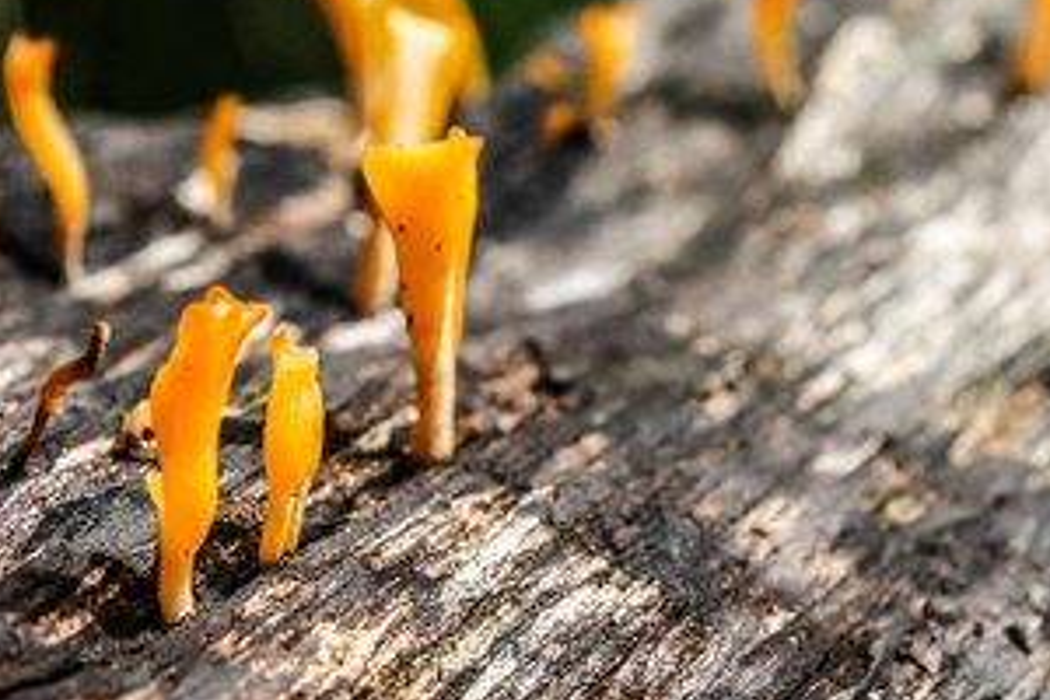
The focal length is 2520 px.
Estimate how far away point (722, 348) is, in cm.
12.4
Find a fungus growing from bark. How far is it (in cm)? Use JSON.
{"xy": [432, 264], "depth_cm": 10.5}
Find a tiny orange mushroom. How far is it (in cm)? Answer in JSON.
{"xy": [194, 435], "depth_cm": 9.8}
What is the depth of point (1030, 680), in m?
0.110
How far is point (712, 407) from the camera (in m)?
0.119
